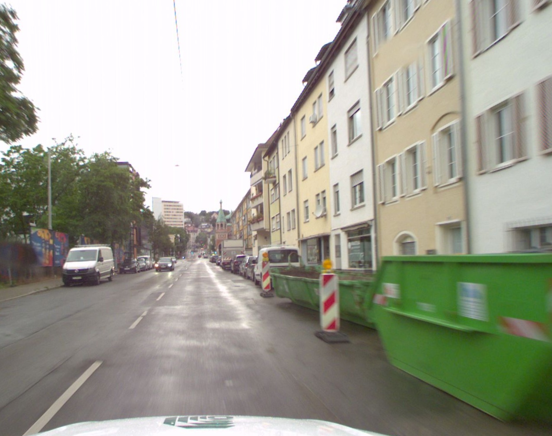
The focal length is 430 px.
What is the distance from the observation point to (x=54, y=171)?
127 ft

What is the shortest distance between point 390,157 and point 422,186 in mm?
3151

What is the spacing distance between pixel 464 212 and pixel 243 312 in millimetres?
7500

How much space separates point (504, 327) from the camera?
4063 millimetres

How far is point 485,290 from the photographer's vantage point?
4.28 metres

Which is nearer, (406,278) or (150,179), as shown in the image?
(406,278)

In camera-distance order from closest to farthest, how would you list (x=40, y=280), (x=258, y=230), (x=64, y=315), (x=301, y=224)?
(x=64, y=315) < (x=40, y=280) < (x=301, y=224) < (x=258, y=230)

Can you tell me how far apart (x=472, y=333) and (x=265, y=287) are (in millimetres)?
11924

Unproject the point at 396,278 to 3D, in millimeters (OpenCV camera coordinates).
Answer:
(1465, 784, 5804)

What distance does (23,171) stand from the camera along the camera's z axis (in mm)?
38406

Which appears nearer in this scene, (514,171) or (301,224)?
(514,171)

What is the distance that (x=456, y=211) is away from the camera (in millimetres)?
14415

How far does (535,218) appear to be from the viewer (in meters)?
11.5

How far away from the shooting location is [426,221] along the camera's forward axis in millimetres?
16150

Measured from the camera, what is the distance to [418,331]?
5392 mm

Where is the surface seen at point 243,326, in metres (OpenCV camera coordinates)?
(-0.70, 2.15, 8.42)

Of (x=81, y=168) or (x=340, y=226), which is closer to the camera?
(x=340, y=226)

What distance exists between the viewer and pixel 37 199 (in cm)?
4601

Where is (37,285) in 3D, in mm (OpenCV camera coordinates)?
(-12833, 3546, 20710)

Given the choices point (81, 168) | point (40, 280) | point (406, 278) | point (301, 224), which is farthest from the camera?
point (81, 168)

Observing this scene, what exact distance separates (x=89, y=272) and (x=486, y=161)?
62.4 ft

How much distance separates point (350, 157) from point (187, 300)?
43.6 ft

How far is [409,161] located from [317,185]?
455 inches
